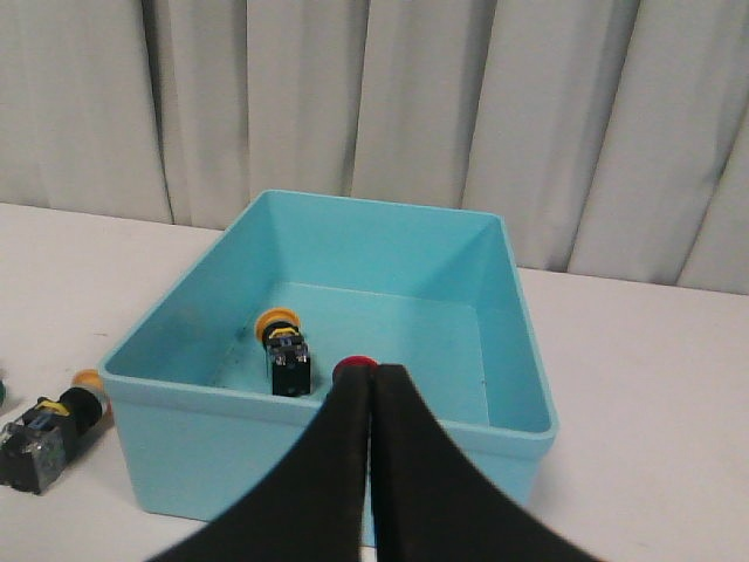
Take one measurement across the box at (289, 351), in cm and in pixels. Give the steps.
Physical span ≈ 25.2 cm
Edge pixels: (101, 362), (533, 339)
Span in pixels = sqrt((533 - 101)^2 + (362 - 339)^2) = 433 px
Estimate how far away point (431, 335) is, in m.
0.547
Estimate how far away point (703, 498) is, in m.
0.393
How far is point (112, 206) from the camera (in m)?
0.728
